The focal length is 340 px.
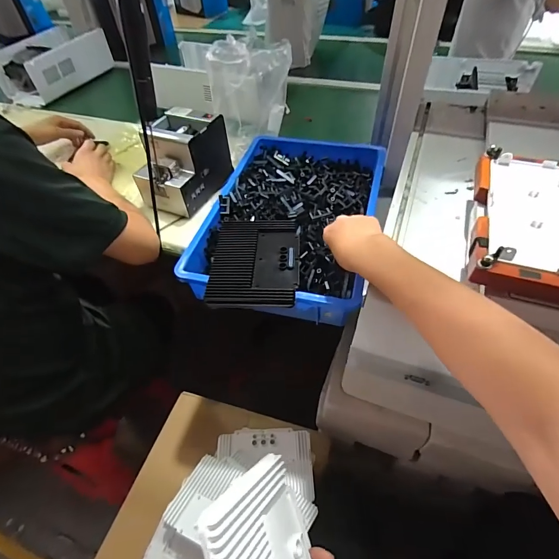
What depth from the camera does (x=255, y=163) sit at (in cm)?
72.0

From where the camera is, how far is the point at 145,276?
2.982 ft

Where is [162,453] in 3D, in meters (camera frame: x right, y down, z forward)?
(-0.262, 0.388, 0.741)

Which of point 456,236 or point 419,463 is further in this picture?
point 419,463

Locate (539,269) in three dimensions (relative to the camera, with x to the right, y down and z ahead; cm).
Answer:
(24.6, -0.9, 33.1)

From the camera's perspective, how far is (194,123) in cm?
73.8

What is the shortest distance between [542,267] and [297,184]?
1.451ft

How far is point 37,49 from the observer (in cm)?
118.0

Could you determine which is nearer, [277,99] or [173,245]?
[173,245]

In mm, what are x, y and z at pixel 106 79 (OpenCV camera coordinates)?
(-685, -787, 1380)

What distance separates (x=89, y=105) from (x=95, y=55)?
0.20 meters

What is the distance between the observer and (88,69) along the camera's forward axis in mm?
1237

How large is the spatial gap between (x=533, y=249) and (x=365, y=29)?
1.60 meters

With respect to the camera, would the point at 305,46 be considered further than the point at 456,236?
Yes

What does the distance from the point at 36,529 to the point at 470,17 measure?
2.00 metres

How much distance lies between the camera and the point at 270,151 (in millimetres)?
782

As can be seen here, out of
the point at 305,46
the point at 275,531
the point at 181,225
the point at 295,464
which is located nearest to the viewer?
the point at 275,531

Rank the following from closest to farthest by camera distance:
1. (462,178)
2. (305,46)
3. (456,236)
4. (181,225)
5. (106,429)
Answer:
(456,236) → (462,178) → (181,225) → (106,429) → (305,46)

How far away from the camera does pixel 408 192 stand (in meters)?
0.53

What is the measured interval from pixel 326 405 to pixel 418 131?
1.787 ft

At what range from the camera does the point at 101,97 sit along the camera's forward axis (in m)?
1.39

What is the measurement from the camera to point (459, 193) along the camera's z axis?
1.668 feet

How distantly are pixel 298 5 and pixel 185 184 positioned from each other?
830 mm
